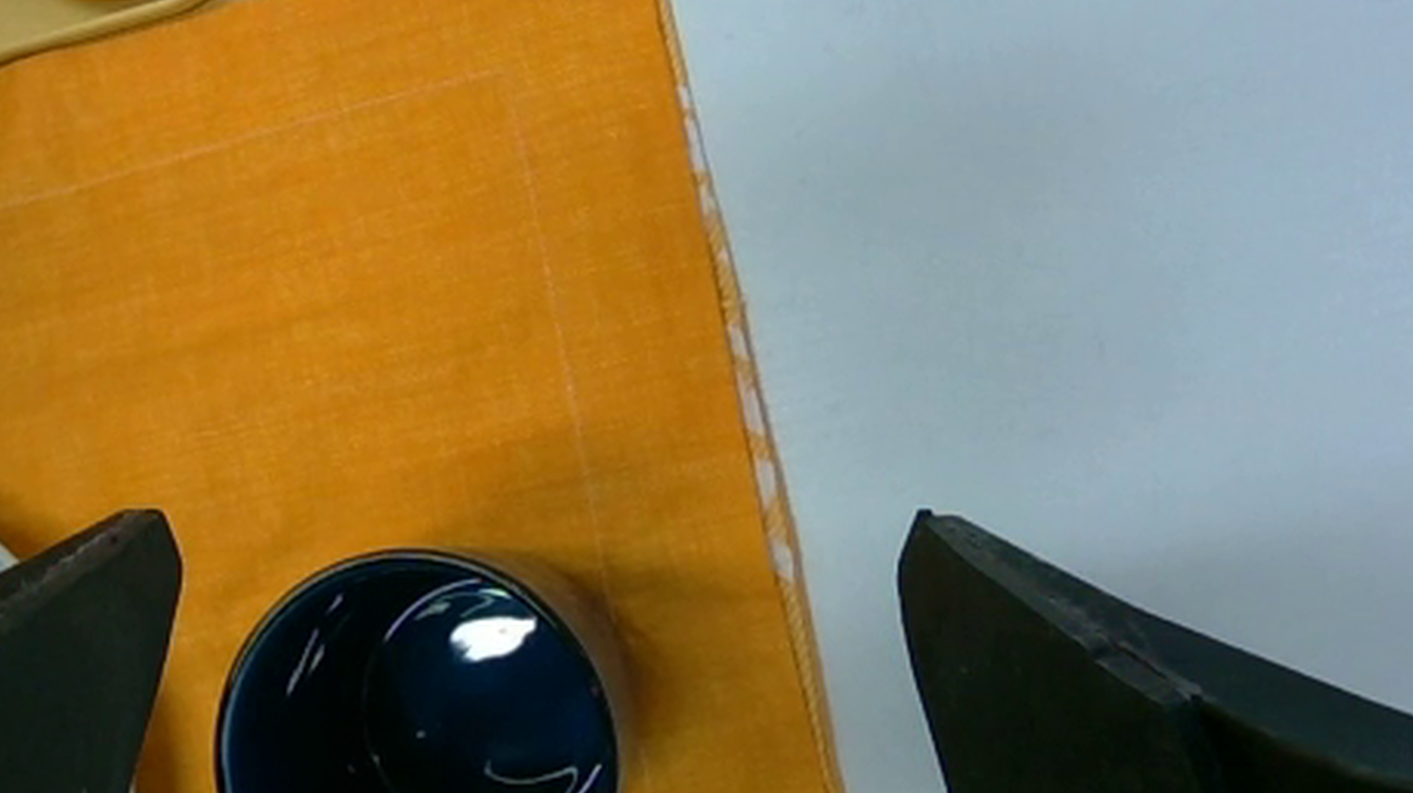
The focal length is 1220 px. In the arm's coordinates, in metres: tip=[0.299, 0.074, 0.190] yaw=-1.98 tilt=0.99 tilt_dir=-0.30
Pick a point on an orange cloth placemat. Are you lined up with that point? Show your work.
Orange cloth placemat: pixel (331, 266)
Where the gripper would land if it went straight down: (660, 526)
Error right in the image ≈ -0.094 m
Error up in the image ≈ 0.076 m
Image right, in the arm's axes = (cos(yaw), sin(yaw)) = (cos(-1.98), sin(-1.98)) = (-0.398, -0.917)
Image up, in the arm's axes = (-sin(yaw), cos(yaw)) = (0.917, -0.398)
Move = error right × image right + error up × image up = -0.094 × (-0.398, -0.917) + 0.076 × (0.917, -0.398) = (0.107, 0.056) m
Goal = tip + move = (0.299, 0.074) + (0.107, 0.056) = (0.406, 0.130) m
Distance to move = √(0.107² + 0.056²) = 0.121 m
Lined up (within 0.02 m)? 0.121 ≥ 0.02, so no
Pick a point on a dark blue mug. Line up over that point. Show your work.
Dark blue mug: pixel (421, 714)
Where the gripper would land if it went straight down: (660, 526)
Error right in the image ≈ -0.065 m
Error up in the image ≈ -0.051 m
Image right, in the arm's axes = (cos(yaw), sin(yaw)) = (cos(-1.98), sin(-1.98)) = (-0.398, -0.917)
Image up, in the arm's axes = (-sin(yaw), cos(yaw)) = (0.917, -0.398)
Move = error right × image right + error up × image up = -0.065 × (-0.398, -0.917) + (-0.051) × (0.917, -0.398) = (-0.021, 0.080) m
Goal = tip + move = (0.299, 0.074) + (-0.021, 0.080) = (0.278, 0.154) m
Distance to move = √((-0.021)² + 0.080²) = 0.083 m
Lined up before moving (within 0.02 m)? 0.083 ≥ 0.02, so no
